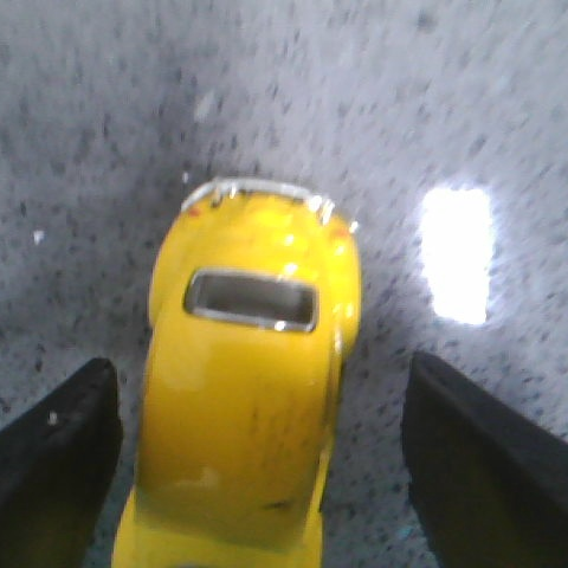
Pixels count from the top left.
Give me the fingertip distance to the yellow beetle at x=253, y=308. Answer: Roughly 2.6 cm.
